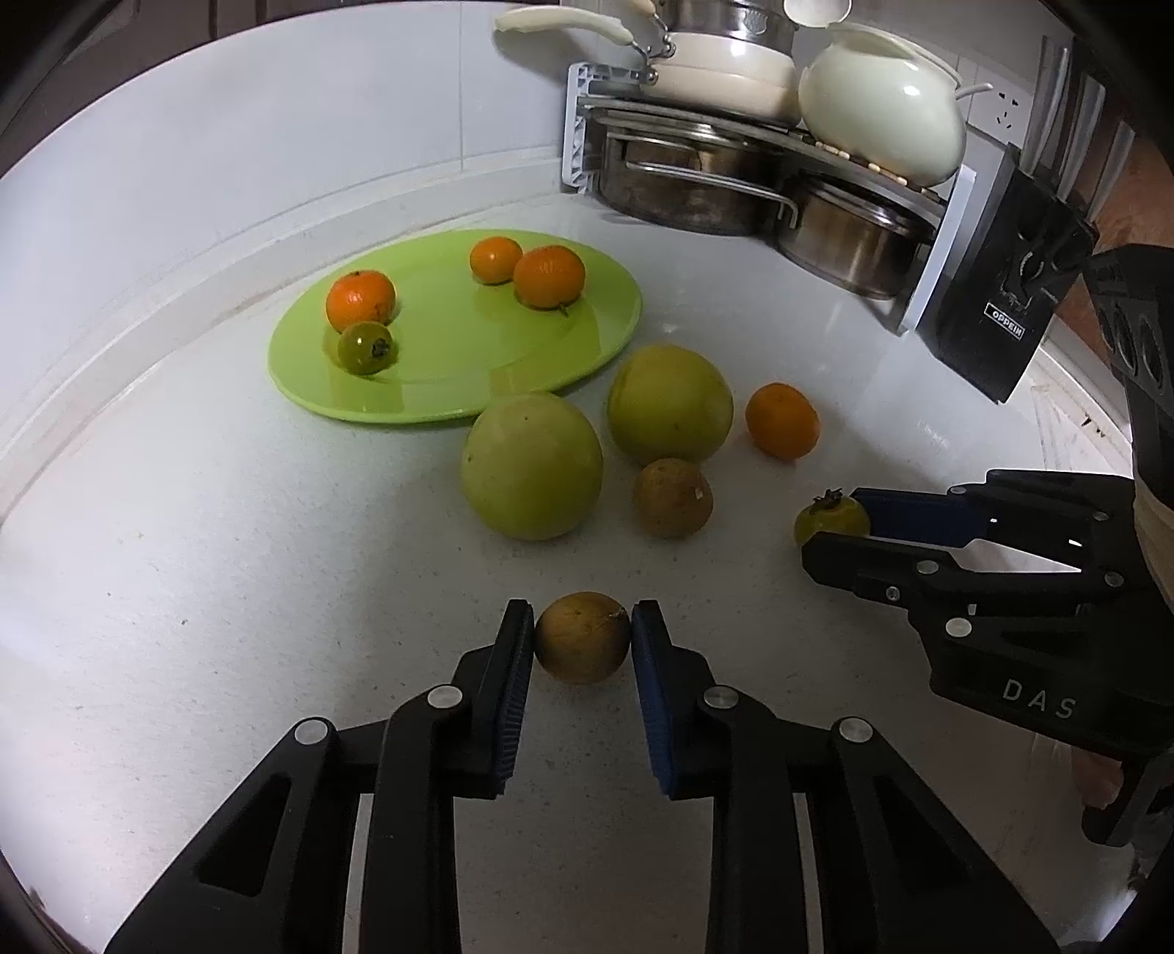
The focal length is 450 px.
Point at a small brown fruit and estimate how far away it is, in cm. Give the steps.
Position in the image: (582, 636)
Opposite edges: (582, 591), (582, 685)
Size in the image = 685 - 591 = 94 px
Physical size ~ 2.5 cm
Depth = focal length * physical size / size in the image = 450 * 2.5 / 94 = 12.0 cm
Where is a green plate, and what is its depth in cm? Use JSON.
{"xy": [456, 352], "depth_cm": 22.2}
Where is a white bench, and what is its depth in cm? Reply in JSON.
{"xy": [220, 588], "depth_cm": 13.6}
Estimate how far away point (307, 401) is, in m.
0.172
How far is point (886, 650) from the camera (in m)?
0.138
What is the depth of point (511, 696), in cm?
8.2
